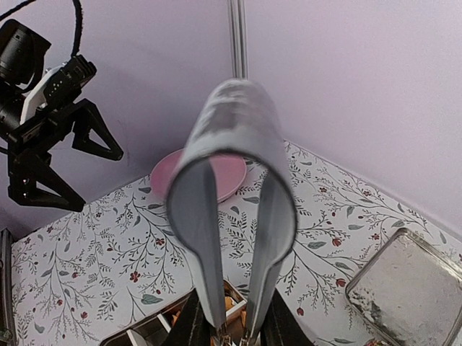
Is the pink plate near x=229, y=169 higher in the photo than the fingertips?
yes
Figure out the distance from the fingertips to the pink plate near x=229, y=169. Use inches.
17.1
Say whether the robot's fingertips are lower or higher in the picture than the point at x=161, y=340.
higher
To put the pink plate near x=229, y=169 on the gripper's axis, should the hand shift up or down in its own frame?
down
